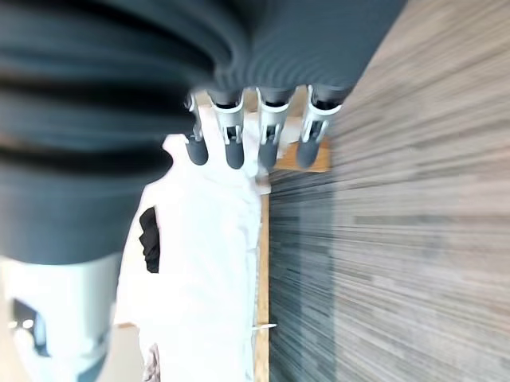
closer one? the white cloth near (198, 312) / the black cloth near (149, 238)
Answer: white cloth
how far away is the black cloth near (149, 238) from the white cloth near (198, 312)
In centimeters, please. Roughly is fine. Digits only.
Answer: 37
